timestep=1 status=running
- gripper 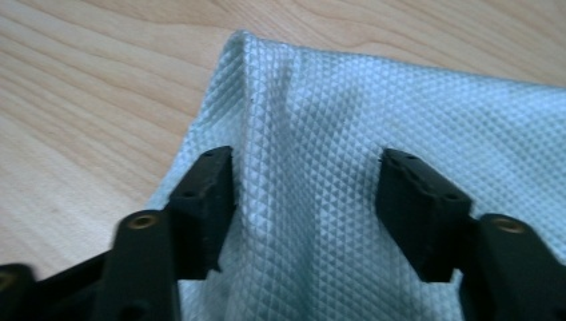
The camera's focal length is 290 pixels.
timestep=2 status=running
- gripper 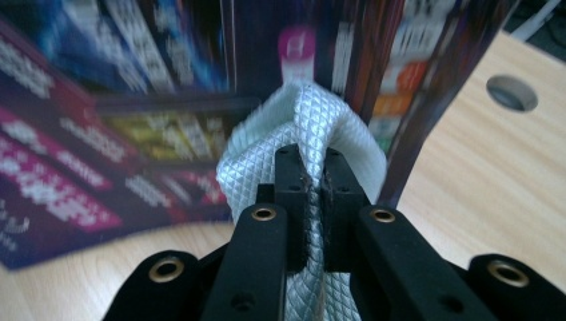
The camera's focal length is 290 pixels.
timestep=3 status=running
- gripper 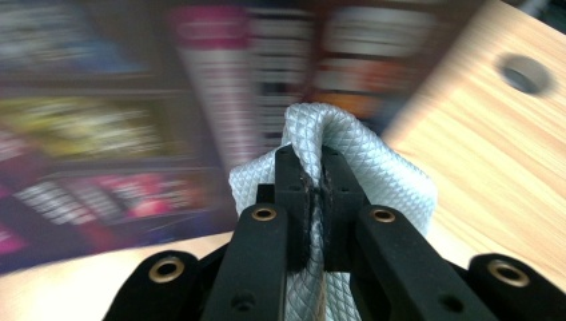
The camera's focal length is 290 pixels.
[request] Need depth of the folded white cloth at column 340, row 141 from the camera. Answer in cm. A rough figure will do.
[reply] 10cm
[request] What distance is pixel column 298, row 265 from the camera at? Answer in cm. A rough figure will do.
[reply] 8cm
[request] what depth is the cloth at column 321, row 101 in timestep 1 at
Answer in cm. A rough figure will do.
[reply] 9cm
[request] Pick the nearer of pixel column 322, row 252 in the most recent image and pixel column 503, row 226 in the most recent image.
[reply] pixel column 322, row 252 in the most recent image
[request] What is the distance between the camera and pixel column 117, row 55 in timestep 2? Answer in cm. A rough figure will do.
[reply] 10cm
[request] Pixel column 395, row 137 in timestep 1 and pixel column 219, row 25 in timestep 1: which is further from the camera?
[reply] pixel column 219, row 25 in timestep 1
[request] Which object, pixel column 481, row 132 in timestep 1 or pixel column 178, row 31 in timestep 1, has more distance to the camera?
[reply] pixel column 178, row 31 in timestep 1
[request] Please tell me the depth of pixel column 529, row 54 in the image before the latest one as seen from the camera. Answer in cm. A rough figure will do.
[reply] 32cm
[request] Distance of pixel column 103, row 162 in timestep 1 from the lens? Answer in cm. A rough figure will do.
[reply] 11cm
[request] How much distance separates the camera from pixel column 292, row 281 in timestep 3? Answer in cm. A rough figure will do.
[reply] 8cm
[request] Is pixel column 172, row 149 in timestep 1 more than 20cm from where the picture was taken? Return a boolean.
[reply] false
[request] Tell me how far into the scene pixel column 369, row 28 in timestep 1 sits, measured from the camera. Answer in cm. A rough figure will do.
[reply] 13cm
